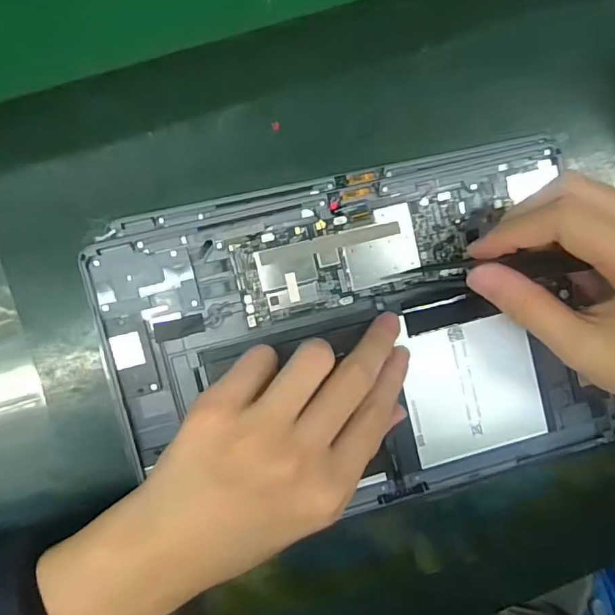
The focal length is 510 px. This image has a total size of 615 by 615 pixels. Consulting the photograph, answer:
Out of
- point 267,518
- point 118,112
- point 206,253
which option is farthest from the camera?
point 118,112

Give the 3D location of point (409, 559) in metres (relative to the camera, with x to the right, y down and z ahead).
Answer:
(0.087, 0.214, 0.432)

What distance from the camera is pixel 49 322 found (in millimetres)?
293

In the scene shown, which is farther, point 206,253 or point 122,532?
point 206,253

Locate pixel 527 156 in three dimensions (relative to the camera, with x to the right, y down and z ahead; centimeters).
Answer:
(11.9, -8.2, 26.8)

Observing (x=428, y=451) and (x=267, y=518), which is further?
(x=428, y=451)

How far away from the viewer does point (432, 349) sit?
267mm

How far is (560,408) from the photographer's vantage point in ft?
0.91

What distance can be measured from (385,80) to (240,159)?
10.2 centimetres

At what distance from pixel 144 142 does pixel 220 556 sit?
0.22 m

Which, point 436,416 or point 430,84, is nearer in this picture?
point 436,416

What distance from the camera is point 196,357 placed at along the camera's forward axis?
25.8 centimetres

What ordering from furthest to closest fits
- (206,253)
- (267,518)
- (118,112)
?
(118,112)
(206,253)
(267,518)

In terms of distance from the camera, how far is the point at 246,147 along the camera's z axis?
0.994ft

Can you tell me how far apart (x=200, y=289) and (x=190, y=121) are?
0.359 ft

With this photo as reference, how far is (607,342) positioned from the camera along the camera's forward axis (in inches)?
8.52

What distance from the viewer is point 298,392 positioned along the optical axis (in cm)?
20.9

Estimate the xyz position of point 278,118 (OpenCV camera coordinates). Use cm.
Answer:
(-1.7, -11.3, 30.0)

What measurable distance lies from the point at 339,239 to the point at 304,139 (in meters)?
0.08

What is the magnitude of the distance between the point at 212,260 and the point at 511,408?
0.18m

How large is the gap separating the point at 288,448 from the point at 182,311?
0.09 m

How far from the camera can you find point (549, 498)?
410 millimetres

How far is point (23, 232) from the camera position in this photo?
289mm
